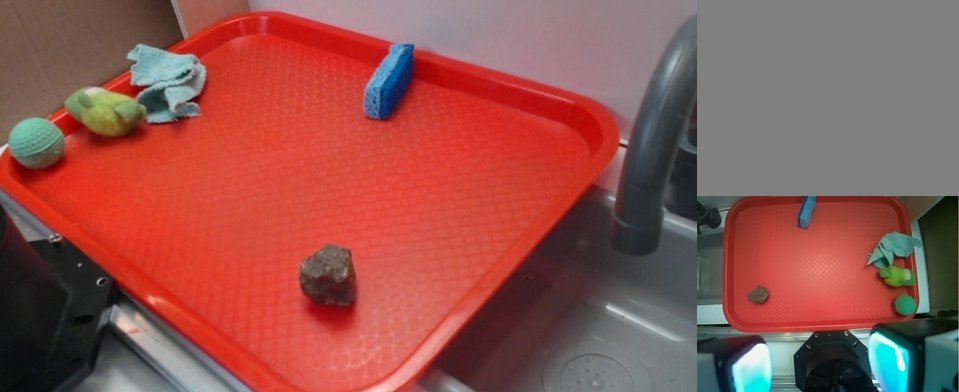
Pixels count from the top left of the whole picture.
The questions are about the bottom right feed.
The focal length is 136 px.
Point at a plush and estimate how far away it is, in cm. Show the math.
Position in the image: (897, 276)
Endpoints: (880, 276), (914, 276)
Size in the image = 914 - 880 = 34 px
True size ≈ 6.9 cm
Distance from the camera = focal length × true size / size in the image = 136 × 6.9 / 34 = 27.6 cm
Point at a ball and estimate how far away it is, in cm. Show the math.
Position in the image: (905, 304)
Endpoints: (903, 294), (907, 315)
Size in the image = √((907 - 903)² + (315 - 294)²) = 21 px
True size ≈ 4.1 cm
Distance from the camera = focal length × true size / size in the image = 136 × 4.1 / 21 = 26.6 cm
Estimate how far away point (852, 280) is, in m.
0.288
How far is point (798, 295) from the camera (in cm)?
28.2
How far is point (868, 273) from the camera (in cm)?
29.0
